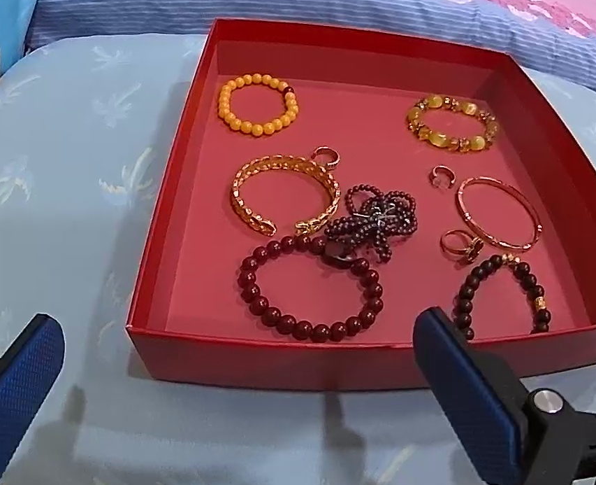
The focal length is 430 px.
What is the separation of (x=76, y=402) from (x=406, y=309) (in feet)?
0.510

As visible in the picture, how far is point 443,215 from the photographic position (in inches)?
9.64

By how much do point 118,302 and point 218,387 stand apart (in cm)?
6.2

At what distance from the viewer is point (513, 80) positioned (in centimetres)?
29.4

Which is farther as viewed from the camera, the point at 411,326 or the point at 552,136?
the point at 552,136

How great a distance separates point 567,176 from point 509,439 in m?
0.230

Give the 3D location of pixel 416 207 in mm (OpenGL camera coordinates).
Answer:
(70, 19, -246)

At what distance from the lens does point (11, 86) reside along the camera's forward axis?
0.285 meters

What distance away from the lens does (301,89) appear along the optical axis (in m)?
0.305

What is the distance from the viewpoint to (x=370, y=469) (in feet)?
0.514

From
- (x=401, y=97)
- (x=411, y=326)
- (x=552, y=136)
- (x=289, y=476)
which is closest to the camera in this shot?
(x=289, y=476)

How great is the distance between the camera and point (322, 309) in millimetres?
199

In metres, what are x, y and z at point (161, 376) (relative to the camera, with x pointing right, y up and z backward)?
(-0.054, -0.056, -0.163)

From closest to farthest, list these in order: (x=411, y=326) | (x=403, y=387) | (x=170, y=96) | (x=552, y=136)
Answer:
(x=403, y=387) < (x=411, y=326) < (x=552, y=136) < (x=170, y=96)

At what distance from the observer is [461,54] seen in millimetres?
299

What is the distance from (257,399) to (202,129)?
0.164m

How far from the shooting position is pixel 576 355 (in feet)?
0.558

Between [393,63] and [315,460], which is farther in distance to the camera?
[393,63]

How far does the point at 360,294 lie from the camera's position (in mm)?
206

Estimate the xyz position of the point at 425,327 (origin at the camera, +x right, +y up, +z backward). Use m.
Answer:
(0.034, -0.023, -0.109)

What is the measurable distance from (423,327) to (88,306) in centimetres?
15.0

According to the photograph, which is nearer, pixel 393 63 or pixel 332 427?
pixel 332 427

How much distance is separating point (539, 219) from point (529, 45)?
0.283 m
